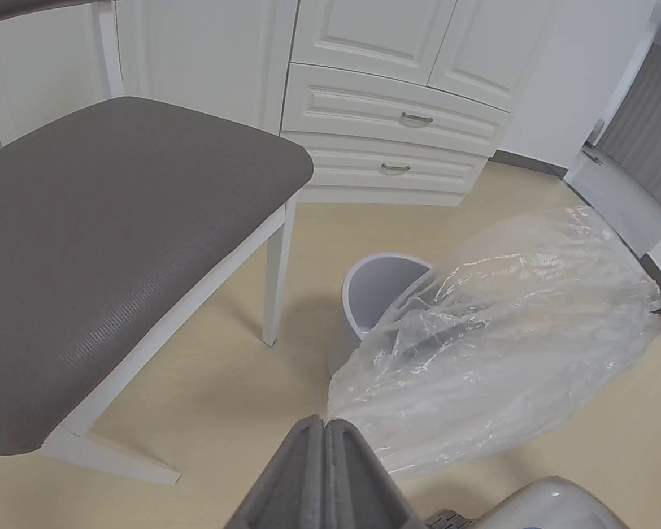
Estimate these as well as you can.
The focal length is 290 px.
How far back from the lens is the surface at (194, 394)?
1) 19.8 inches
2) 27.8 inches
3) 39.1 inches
1
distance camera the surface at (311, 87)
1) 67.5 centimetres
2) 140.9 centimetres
1
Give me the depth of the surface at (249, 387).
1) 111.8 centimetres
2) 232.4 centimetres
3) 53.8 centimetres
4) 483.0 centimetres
3
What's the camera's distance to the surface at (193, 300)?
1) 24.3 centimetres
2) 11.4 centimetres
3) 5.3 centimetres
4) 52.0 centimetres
1
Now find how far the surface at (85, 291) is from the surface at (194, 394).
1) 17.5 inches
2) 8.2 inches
1
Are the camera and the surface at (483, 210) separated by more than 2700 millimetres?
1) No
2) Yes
1
